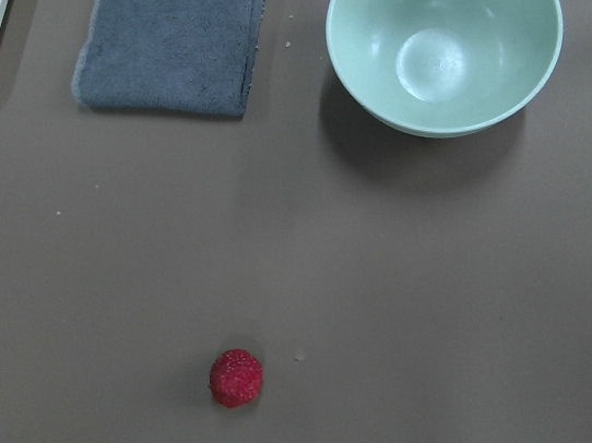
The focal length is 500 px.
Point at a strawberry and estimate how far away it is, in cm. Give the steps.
Pixel: (236, 371)
Edge pixels: (210, 378), (262, 378)
Size in pixels = 262 − 210 = 52 px
Physical size ≈ 3.0 cm
Distance = focal length × physical size / size in pixels = 500 × 3.0 / 52 = 28.8 cm
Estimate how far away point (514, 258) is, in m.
0.311
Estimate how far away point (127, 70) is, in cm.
35.1
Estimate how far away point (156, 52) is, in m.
0.354
